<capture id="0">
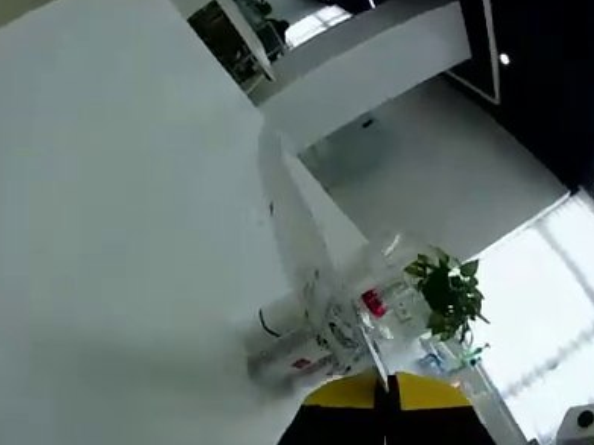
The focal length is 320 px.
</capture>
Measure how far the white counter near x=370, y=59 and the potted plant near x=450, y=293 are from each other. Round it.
Approximately 2.2 m.
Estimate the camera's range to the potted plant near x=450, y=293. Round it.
Approximately 1.0 m.
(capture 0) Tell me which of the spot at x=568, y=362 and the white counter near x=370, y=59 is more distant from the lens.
The white counter near x=370, y=59.
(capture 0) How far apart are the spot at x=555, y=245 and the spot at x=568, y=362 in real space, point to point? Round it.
Approximately 1.0 m.
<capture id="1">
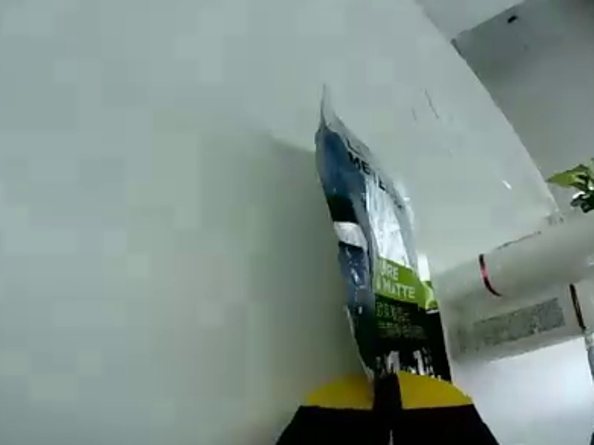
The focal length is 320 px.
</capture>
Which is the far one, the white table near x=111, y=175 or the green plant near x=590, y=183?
The green plant.
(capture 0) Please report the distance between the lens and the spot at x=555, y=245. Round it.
Approximately 2.0 m.
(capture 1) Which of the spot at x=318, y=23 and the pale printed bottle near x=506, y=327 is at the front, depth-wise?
The pale printed bottle near x=506, y=327.
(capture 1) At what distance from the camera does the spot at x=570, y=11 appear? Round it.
Approximately 1.8 m.
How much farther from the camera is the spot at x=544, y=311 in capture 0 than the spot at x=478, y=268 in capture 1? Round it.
1.7 m.
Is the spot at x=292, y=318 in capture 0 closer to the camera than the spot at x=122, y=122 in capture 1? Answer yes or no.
No.
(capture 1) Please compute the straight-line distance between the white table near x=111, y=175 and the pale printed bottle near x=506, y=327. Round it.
Approximately 0.2 m.
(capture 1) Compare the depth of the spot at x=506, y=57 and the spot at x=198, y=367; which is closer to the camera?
The spot at x=198, y=367.
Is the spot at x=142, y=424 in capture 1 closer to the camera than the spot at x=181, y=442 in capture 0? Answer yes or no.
Yes.
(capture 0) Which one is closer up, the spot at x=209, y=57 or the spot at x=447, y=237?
The spot at x=209, y=57.
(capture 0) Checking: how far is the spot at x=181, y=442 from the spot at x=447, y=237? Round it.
Approximately 2.8 m.
